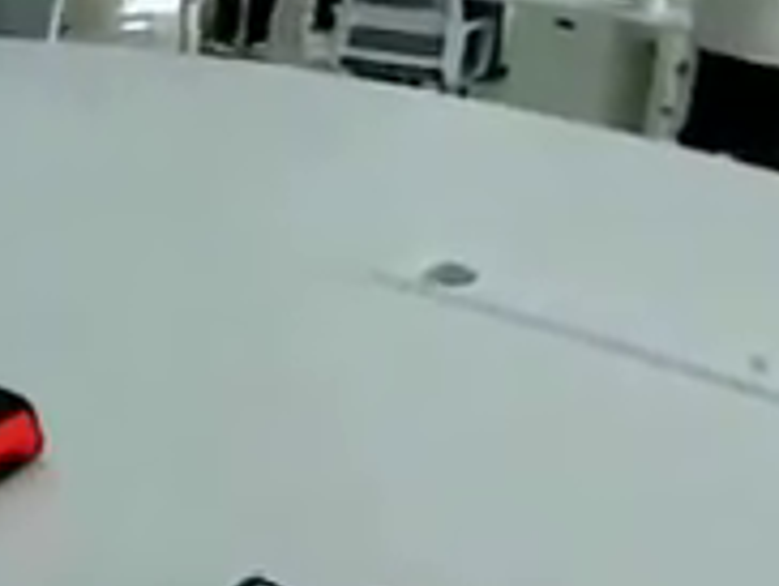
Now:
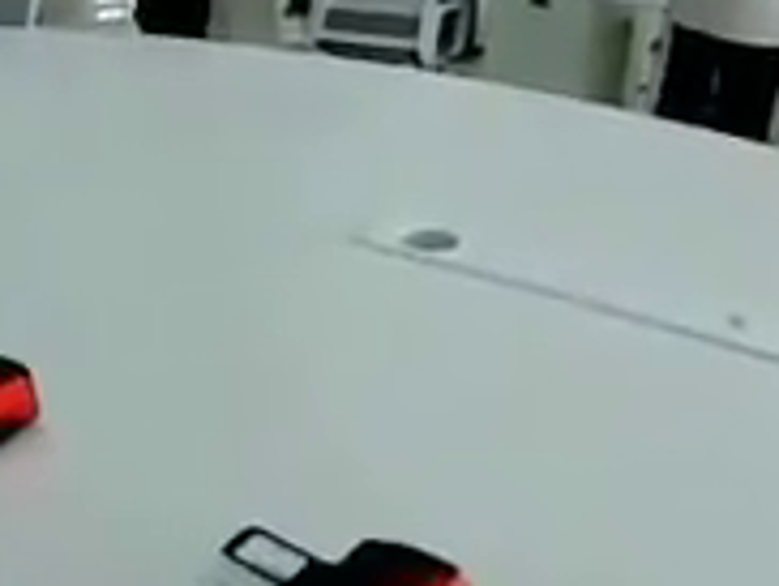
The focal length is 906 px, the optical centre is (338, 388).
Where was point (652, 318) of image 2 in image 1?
[669, 358]
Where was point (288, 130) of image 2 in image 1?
[307, 154]
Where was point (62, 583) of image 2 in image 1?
out of view
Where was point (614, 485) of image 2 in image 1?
[625, 535]
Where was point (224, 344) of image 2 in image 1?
[234, 379]
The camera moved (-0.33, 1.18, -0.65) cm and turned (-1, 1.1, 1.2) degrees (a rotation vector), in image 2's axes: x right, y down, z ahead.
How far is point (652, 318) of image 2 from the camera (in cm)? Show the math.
Same point in image 1: (669, 358)
Lens distortion: too large to triangulate
Depth ≈ 53.4 cm
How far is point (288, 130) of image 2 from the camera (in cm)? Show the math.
Same point in image 1: (307, 154)
Lens distortion: too large to triangulate
Depth ≈ 86.5 cm
